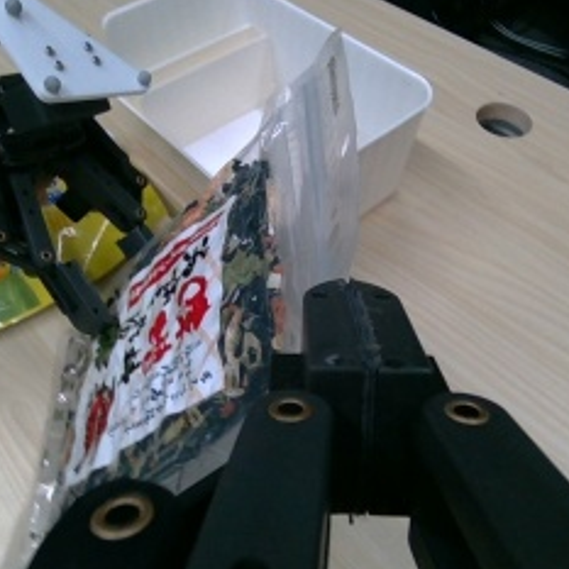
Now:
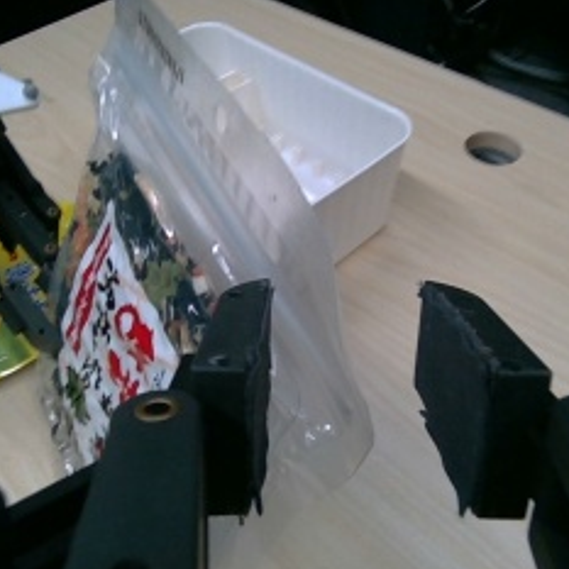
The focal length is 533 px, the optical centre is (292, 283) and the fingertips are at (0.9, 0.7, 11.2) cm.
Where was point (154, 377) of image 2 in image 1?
[188, 345]
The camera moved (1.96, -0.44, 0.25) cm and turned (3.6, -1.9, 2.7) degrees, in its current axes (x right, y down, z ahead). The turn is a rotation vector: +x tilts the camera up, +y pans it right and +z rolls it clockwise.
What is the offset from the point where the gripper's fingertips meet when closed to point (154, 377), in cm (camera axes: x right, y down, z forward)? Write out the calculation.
Same point in image 1: (188, 345)
Lens distortion: small
Without the rotation = (188, 345) rotated by (-3.6, 1.9, -2.7) degrees = (209, 383)
Shift in x = 209 − 154 = 55 px
Pixels from centre = 209 − 292 = -83 px
Depth = (focal length × move right − pixels from centre × move ahead) / shift = (533 × 1.96 − (-83) × 0.25) / 55 = (1044.68 − (-20.75)) / 55 = 1065.43 / 55 = 19.4 cm
Right of the camera = (x − centre x) × depth / focal length = (154 − 292) × 19.4 / 533 = -5.0 cm
Down from the camera = (y − centre y) × depth / focal length = (377 − 283) × 19.4 / 533 = 3.4 cm
From the fingertips = (right, down, depth) − fingertips = (-5.0, 3.4, 19.4) − (0.9, 0.7, 11.2) = (-5.9, 2.7, 8.2) cm
Would the fingertips close on that exact spot? no
